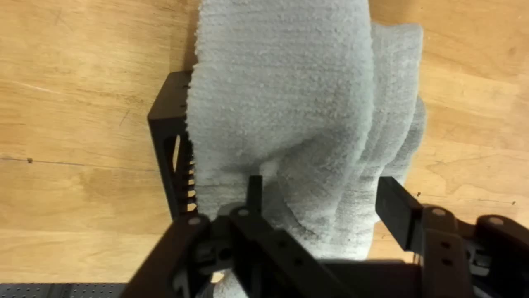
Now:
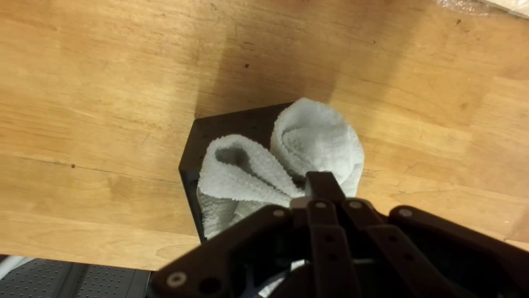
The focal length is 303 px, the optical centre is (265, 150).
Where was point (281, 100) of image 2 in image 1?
hidden
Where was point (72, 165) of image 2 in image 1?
[29, 160]
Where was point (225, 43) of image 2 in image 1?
out of view
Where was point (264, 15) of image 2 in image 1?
out of view
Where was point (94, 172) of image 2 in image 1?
[60, 166]
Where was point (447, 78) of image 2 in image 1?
[495, 16]
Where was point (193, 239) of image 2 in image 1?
hidden
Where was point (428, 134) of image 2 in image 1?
[470, 89]
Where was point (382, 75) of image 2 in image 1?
[418, 15]
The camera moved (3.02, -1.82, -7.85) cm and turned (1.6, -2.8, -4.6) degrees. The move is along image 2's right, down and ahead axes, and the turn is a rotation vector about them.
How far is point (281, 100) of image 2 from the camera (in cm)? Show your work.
Match in image 1: hidden, so can't triangulate
Estimated depth ≈ 36.4 cm
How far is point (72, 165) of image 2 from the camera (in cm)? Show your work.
Match in image 1: (29, 160)
Lens distortion: small
Corrected for the turn = (29, 160) rotated by (-1.6, 2.8, 4.6) degrees = (51, 150)
Shift in x = 51 - 72 = -21 px
Pixels from centre = 51 - 265 = -214 px
Depth = (focal length · move right - pixels from centre · move ahead) / shift = (303 · 3.02 - (-214) · (-7.85)) / (-21) = (915.06 - 1679.9) / (-21) = -764.84 / (-21) = 36.4 cm
